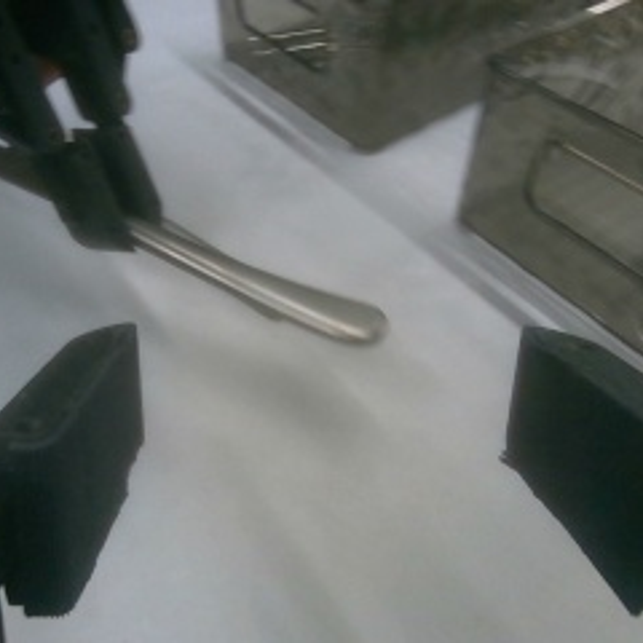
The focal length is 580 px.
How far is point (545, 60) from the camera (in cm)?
23.3
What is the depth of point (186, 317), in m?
0.242
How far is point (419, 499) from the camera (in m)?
0.188
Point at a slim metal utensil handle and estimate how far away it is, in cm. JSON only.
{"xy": [333, 314], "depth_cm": 19.3}
